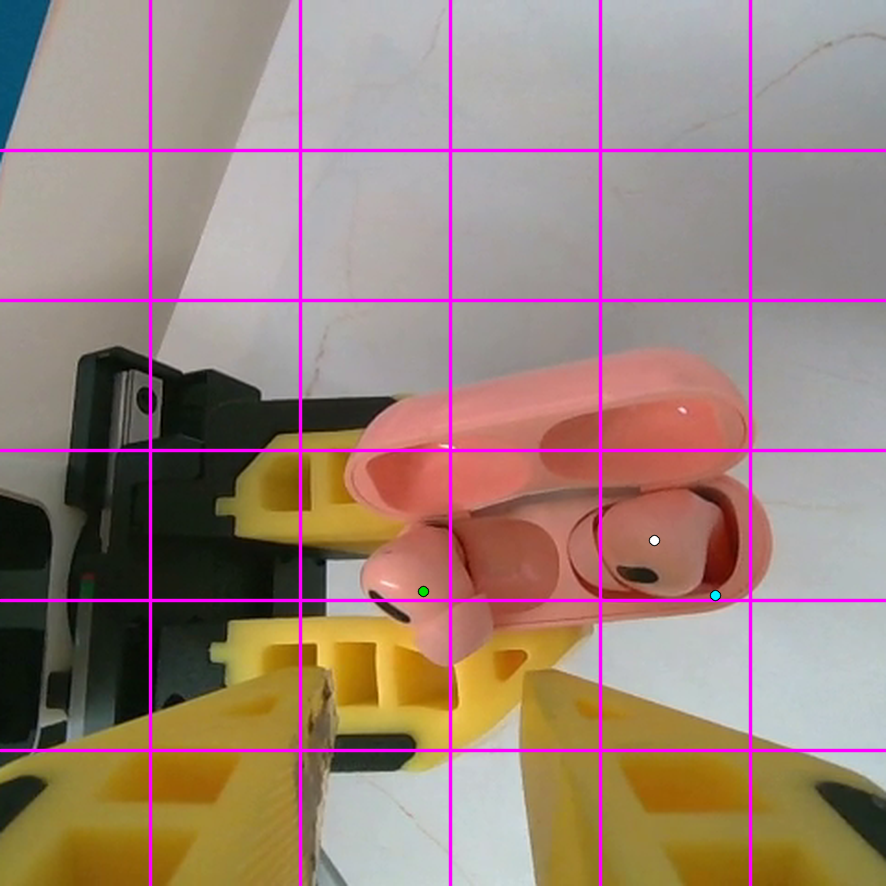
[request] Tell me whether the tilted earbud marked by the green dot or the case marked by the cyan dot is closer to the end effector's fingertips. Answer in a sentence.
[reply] Between the case marked by the cyan dot and the tilted earbud marked by the green dot, the end-of-arm tool is nearest to the tilted earbud.
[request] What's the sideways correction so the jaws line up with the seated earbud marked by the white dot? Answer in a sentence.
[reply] The side-to-side move that centers the gripper on the seated earbud marked by the white dot is 2.7 cm to the right.
